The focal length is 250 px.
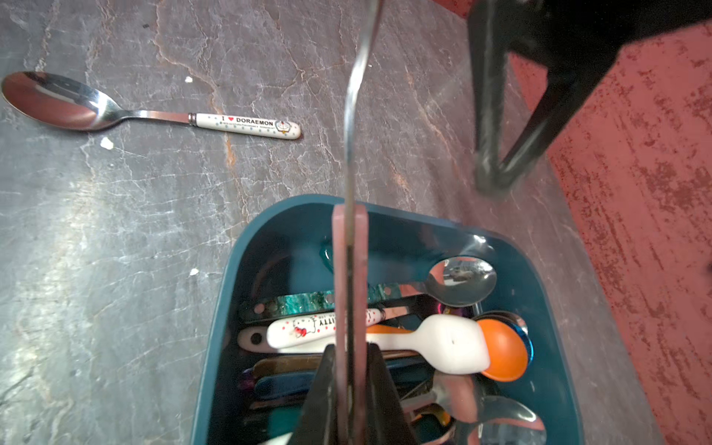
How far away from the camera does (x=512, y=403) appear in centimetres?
18.5

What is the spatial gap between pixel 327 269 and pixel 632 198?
18.47 inches

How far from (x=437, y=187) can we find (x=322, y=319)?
8.09 inches

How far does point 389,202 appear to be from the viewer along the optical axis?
0.846 feet

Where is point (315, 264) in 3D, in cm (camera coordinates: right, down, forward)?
(-2.9, 3.5, 19.6)

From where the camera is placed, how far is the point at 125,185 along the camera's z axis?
0.166 m

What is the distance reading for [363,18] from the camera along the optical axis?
1.162ft

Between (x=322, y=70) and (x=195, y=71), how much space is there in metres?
0.128

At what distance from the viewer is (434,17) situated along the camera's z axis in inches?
17.97

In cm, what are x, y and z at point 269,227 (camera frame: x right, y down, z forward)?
(-4.6, 0.5, 13.8)

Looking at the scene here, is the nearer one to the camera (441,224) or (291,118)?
(441,224)

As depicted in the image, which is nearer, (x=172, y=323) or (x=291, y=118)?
(x=172, y=323)

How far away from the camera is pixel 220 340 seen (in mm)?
103

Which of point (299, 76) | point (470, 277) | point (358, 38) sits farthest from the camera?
point (358, 38)

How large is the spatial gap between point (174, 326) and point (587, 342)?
0.447 m

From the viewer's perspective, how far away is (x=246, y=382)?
0.483 ft

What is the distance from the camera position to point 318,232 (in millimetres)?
181
